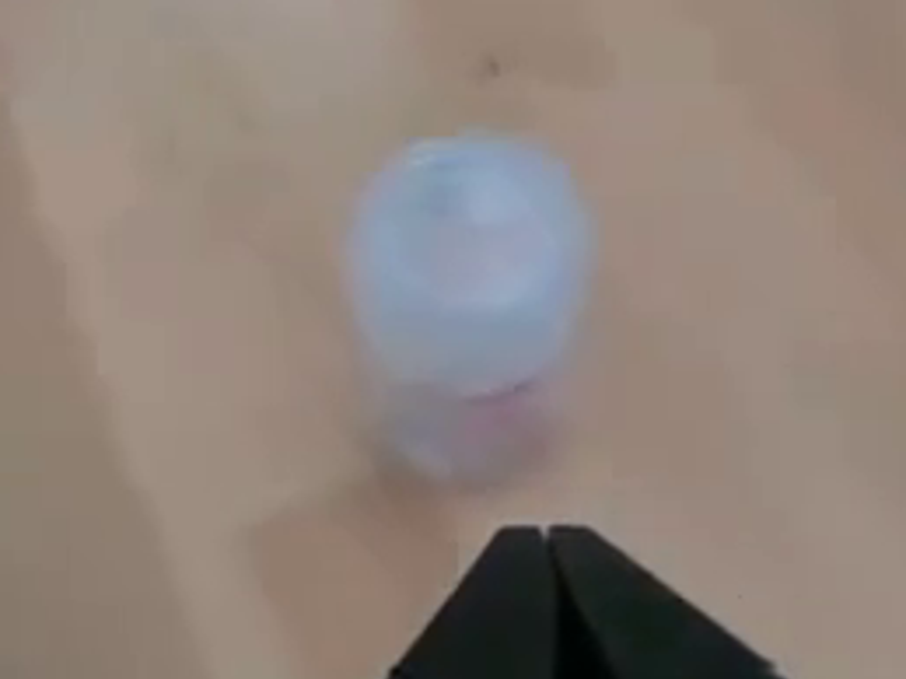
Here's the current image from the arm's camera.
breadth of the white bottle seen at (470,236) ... 3.1 cm
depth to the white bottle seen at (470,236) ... 15.5 cm
